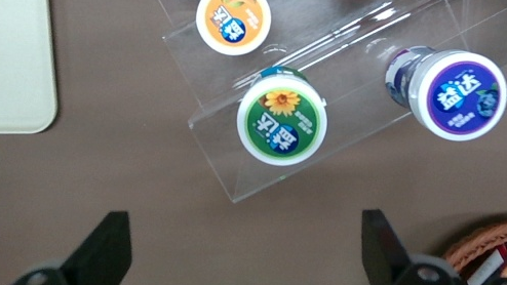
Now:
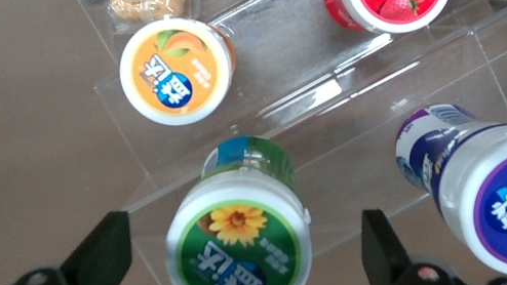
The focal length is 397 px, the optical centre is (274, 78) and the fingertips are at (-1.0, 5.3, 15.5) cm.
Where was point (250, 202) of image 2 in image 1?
[290, 89]
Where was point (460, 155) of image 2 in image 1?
[421, 67]
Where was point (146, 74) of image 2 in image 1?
[214, 19]
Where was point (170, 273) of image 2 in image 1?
[240, 131]
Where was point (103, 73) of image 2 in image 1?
[160, 31]
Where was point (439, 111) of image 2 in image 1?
[415, 49]
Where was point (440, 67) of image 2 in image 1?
[419, 20]
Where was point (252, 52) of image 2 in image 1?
[282, 12]
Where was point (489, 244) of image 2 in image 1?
[435, 119]
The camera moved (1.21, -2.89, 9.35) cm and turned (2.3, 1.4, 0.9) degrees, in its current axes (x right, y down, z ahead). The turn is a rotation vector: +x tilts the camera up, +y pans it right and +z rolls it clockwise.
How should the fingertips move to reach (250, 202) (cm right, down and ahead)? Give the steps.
Same point in image 1: (290, 89)
Lens distortion: small
Corrected for the turn = (290, 89) rotated by (-2.3, -1.4, -0.9) degrees = (281, 105)
Disparity in y = 105 - 202 = -97 px
Pixels from centre = 105 - 78 = 27 px
Depth = (focal length * move down - pixels from centre * move ahead) / disparity = (397 * (-2.89) - 27 * 9.35) / (-97) = (-1147.33 - 252.45) / (-97) = -1399.78 / (-97) = 14.4 cm
Right of the camera = (x - centre x) * depth / focal length = (250 - 274) * 14.4 / 397 = -0.9 cm
Down from the camera = (y - centre y) * depth / focal length = (202 - 78) * 14.4 / 397 = 4.5 cm
Offset = (right, down, depth) - fingertips = (-0.9, 4.5, 14.4) - (-1.0, 5.3, 15.5) = (0.1, -0.8, -1.1) cm
Between the fingers? yes
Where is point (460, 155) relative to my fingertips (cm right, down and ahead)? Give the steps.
Same point in image 1: (421, 67)
Lens distortion: small
Corrected for the turn = (421, 67) rotated by (-2.3, -1.4, -0.9) degrees = (410, 81)
Disparity in y = 81 - 155 = -74 px
Pixels from centre = 81 - 78 = 3 px
Depth = (focal length * move down - pixels from centre * move ahead) / disparity = (397 * (-2.89) - 3 * 9.35) / (-74) = (-1147.33 - 28.05) / (-74) = -1175.38 / (-74) = 15.9 cm
Right of the camera = (x - centre x) * depth / focal length = (460 - 274) * 15.9 / 397 = 7.4 cm
Down from the camera = (y - centre y) * depth / focal length = (155 - 78) * 15.9 / 397 = 3.1 cm
Offset = (right, down, depth) - fingertips = (7.4, 3.1, 15.9) - (-1.0, 5.3, 15.5) = (8.4, -2.2, 0.4) cm
Between the fingers? no
